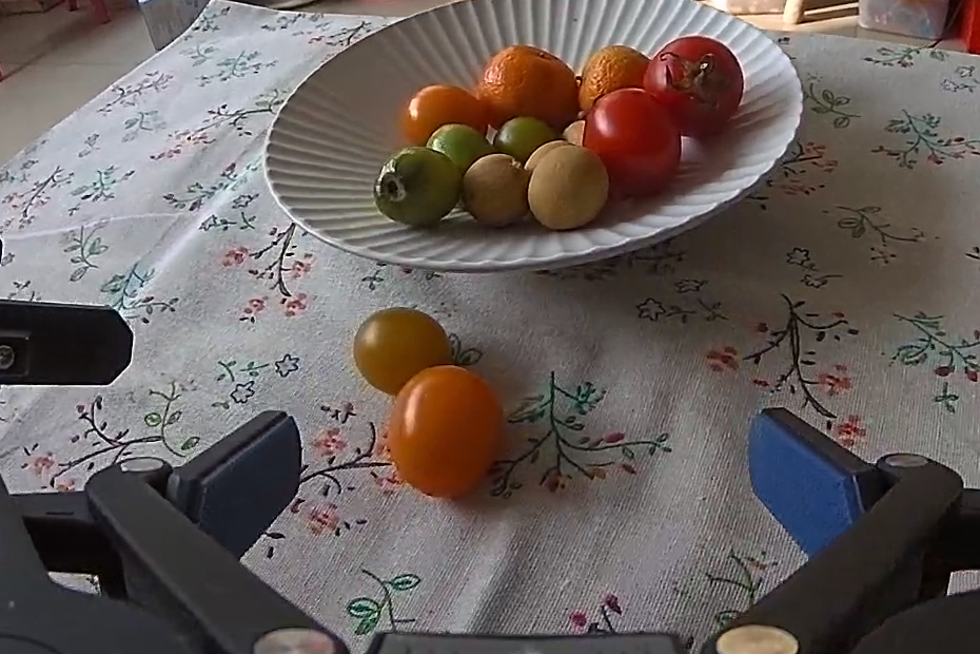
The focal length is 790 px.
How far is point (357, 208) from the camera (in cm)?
27.4
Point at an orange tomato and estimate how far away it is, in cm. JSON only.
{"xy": [444, 428], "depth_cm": 20.4}
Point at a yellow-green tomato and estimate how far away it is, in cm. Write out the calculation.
Position in the image: (402, 351)
Opposite edges: (358, 369), (437, 323)
Size in the image = sqrt((437 - 358)^2 + (369 - 323)^2) = 91 px
Physical size ≈ 2.8 cm
Distance = focal length * physical size / size in the image = 790 * 2.8 / 91 = 24.3 cm
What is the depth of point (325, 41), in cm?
47.2
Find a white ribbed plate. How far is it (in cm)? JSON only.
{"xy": [341, 133], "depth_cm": 31.7}
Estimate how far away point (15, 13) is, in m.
1.956
